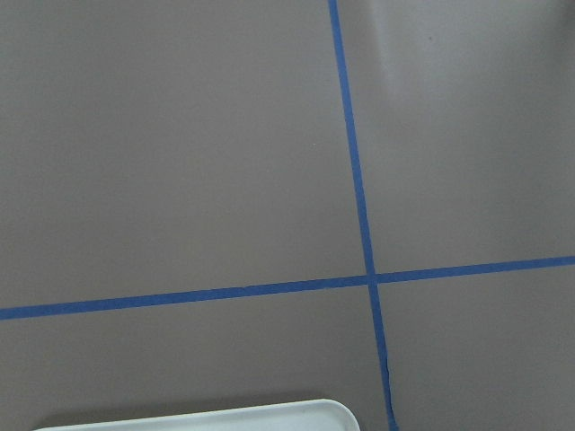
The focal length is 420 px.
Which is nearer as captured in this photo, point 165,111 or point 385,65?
point 165,111

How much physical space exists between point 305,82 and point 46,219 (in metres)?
0.302

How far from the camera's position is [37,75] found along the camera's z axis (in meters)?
0.423

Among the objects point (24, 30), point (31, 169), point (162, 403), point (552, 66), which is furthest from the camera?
point (552, 66)

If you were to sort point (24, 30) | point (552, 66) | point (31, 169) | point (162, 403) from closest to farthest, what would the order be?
point (162, 403), point (31, 169), point (24, 30), point (552, 66)

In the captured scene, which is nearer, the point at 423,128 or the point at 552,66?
the point at 423,128

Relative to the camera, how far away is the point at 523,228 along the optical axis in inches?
18.74

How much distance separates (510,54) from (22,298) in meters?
0.611

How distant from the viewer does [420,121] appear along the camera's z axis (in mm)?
484

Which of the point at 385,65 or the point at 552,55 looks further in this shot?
the point at 552,55

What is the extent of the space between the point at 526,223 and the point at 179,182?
39.0 centimetres

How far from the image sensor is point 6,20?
42.9cm

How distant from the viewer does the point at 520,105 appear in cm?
51.2

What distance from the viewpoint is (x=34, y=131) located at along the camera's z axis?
16.17 inches

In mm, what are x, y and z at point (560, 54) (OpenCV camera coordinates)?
(354, -213, 540)

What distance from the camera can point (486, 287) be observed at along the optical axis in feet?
1.488

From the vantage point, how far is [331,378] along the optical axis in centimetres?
40.7

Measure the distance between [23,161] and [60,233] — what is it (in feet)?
0.265

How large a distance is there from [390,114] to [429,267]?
178 millimetres

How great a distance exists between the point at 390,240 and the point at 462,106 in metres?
0.192

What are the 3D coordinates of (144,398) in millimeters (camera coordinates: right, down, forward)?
(-130, 163, 377)

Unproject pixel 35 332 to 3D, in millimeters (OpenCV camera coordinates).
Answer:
(-227, 103, 374)

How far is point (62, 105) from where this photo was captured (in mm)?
421
